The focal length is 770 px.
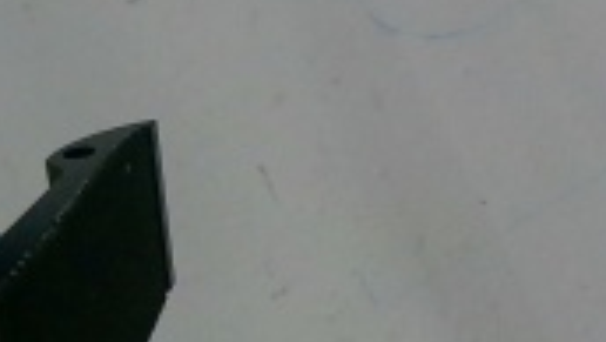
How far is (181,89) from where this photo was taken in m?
0.295

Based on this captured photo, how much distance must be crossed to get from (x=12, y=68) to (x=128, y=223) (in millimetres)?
232

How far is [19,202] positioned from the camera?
29.4cm

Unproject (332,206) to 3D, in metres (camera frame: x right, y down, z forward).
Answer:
(0.012, 0.012, 0.282)

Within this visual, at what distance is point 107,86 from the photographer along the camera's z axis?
0.298 metres

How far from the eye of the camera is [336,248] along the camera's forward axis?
27.9 cm

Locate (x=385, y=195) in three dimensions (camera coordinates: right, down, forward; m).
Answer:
(0.031, 0.009, 0.280)

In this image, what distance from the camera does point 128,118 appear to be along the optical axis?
0.295 metres

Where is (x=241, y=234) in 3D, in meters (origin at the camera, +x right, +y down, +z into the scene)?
(-0.021, 0.022, 0.283)

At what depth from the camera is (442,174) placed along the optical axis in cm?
28.0

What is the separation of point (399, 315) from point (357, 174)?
0.053 m

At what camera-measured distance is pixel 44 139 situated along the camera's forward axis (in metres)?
0.297

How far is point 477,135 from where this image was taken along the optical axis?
281 mm

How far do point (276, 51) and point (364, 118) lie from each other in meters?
0.043

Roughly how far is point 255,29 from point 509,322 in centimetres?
14.4

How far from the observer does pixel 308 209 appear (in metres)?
0.282
